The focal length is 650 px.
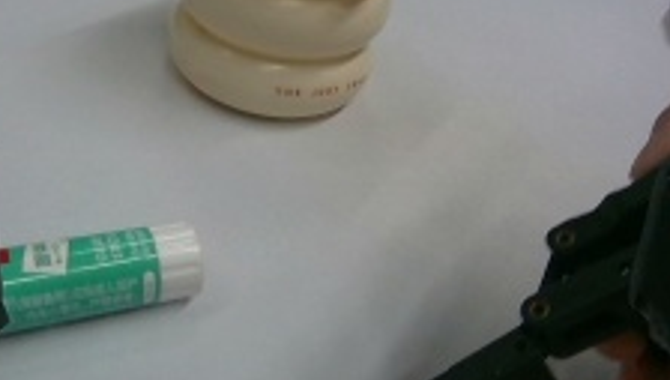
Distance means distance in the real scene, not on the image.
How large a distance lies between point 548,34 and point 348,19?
23.2 cm

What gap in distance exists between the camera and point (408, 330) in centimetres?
23.4

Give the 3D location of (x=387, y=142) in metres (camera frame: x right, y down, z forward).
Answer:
(0.024, -0.023, 0.317)

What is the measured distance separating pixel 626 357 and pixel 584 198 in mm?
139

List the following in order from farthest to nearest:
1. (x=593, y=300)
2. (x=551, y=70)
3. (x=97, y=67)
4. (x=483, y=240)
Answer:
(x=551, y=70), (x=97, y=67), (x=483, y=240), (x=593, y=300)

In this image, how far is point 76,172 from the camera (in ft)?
0.81

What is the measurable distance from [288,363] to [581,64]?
0.31m

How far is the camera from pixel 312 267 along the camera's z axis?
0.801 feet

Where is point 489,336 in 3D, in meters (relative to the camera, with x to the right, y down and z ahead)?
(0.054, 0.052, 0.242)

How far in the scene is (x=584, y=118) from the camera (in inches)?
15.09

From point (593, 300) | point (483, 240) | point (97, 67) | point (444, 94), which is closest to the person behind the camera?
point (593, 300)

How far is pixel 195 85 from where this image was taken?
299mm

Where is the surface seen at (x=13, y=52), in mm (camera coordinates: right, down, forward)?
(-156, -67, 296)

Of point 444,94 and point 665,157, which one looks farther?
point 444,94

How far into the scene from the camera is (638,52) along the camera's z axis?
1.553ft

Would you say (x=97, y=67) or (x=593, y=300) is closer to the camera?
(x=593, y=300)

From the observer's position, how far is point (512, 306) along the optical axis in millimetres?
256

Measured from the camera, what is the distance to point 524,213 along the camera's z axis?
0.989ft

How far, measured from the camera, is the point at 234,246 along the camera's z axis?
0.791 ft

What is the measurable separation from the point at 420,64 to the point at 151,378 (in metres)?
0.25

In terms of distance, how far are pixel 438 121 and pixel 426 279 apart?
11.3 centimetres

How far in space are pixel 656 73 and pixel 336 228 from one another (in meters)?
0.30

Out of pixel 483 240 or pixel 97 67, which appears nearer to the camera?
pixel 483 240
